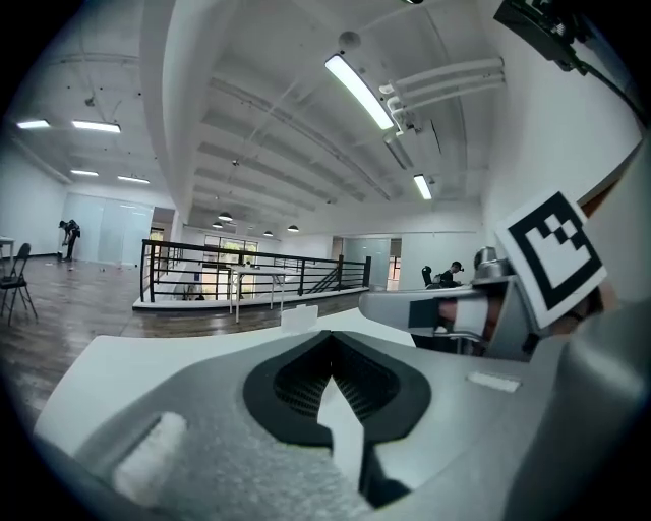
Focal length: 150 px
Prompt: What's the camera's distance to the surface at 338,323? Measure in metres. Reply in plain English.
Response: I'd estimate 0.53 m.

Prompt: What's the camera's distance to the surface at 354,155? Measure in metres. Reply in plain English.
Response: I'd estimate 2.93 m.

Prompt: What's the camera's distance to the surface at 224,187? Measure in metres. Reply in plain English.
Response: I'd estimate 3.93 m.

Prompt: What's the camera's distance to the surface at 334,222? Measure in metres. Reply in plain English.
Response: I'd estimate 4.97 m.

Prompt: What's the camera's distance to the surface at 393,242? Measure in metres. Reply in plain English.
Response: I'd estimate 4.42 m.

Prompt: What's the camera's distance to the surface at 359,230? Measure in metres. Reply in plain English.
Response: I'd estimate 4.69 m.

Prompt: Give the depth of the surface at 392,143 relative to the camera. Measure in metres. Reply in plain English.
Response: I'd estimate 1.85 m.

